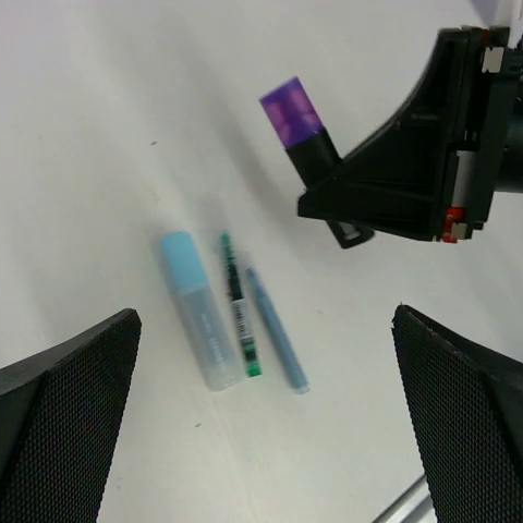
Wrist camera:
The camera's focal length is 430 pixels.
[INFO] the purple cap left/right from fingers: Right 17 mm
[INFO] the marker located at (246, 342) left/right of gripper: Left
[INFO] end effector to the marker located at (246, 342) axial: 79 mm
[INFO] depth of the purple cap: 243 mm
